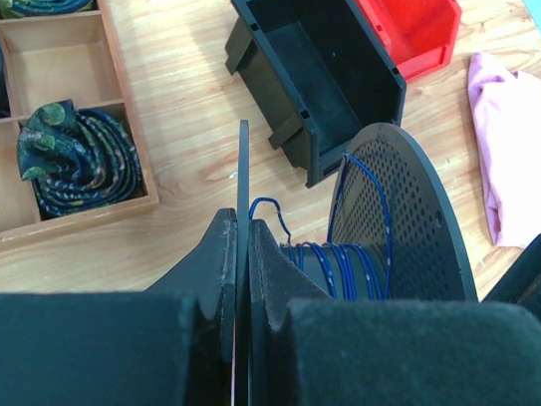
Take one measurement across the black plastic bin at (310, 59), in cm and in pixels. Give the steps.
Real size ≈ 13.1 cm
Edge pixels: (256, 101), (372, 29)
Apparent size = sqrt((372 - 256)^2 + (101 - 29)^2) = 137 px
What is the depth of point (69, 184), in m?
0.311
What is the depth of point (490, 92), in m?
0.503
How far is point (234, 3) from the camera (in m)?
0.378
